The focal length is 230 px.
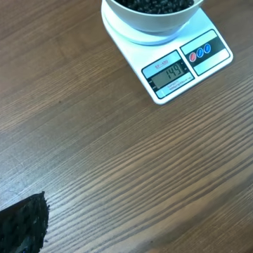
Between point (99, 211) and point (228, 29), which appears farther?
point (228, 29)

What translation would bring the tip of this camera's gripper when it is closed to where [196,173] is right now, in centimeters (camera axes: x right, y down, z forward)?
(9.2, 3.7, 23.6)

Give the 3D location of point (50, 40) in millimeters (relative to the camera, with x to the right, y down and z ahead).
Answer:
(-123, -141, 392)

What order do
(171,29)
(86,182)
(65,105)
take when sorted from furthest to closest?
(65,105) > (86,182) > (171,29)

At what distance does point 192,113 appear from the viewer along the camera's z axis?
349mm

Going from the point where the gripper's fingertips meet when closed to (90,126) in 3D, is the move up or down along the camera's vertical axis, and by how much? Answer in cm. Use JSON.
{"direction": "up", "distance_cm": 3.5}

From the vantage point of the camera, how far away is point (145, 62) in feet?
1.142

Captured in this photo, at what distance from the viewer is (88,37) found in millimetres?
388

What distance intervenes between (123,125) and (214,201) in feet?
0.580

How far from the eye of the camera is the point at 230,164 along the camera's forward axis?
0.329 metres

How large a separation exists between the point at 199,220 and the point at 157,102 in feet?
0.604

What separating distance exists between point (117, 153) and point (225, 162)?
6.49 inches

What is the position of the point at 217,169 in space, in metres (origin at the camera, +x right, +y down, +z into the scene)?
(0.138, 0.064, 0.329)

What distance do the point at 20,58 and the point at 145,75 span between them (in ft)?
0.673

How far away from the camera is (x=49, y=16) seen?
15.82 inches

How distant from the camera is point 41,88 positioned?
37.7 cm

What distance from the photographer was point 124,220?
0.328 m

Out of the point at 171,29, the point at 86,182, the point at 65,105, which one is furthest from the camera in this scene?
the point at 65,105

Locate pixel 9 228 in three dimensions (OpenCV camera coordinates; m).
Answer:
(-0.037, 0.033, 0.078)

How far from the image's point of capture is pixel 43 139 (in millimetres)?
360

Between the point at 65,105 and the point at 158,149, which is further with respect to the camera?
the point at 65,105

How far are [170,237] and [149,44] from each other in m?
0.287

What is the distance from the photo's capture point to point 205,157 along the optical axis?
334 millimetres

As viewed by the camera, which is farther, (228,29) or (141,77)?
(228,29)

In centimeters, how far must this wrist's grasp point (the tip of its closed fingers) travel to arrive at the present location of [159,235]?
25.8

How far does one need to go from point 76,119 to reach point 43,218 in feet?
0.888

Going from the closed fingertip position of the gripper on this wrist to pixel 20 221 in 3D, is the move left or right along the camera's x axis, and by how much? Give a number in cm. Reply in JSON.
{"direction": "left", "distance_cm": 4.9}
